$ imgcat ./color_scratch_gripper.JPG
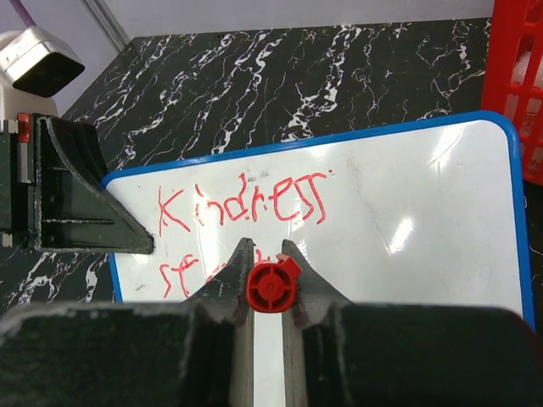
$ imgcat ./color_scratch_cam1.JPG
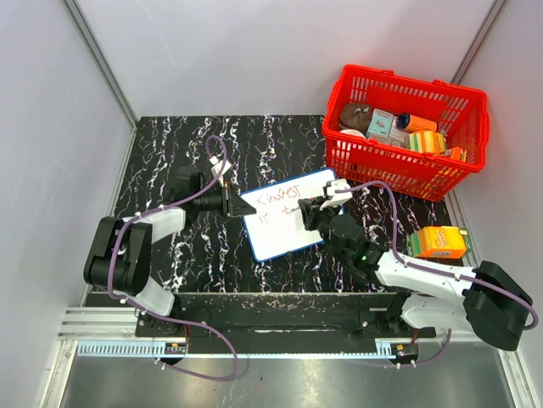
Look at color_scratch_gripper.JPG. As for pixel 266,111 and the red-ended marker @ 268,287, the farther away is pixel 266,111.
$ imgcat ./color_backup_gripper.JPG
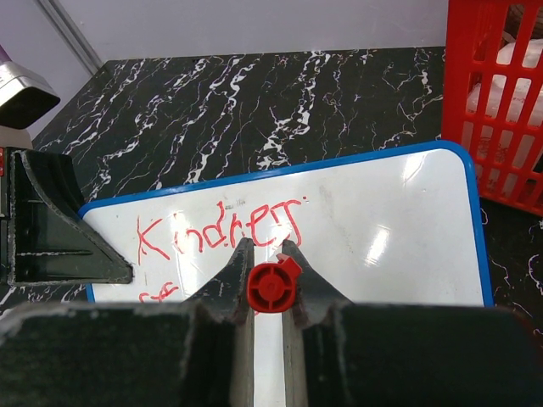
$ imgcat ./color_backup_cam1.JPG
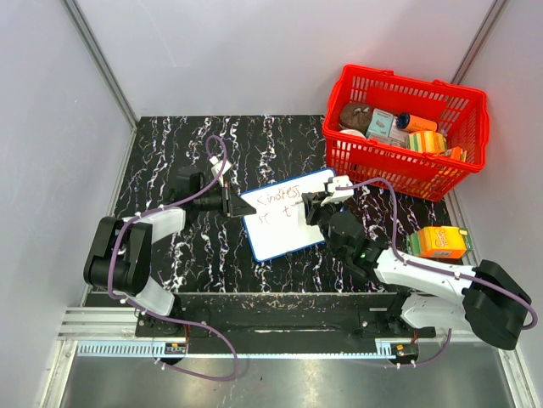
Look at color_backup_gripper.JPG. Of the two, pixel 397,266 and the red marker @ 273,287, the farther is pixel 397,266.
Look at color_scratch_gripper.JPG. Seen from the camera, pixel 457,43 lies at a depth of eighteen inches.
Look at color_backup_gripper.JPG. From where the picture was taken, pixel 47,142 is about twenty-four inches away.
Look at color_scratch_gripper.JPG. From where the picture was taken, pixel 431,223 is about eight inches away.
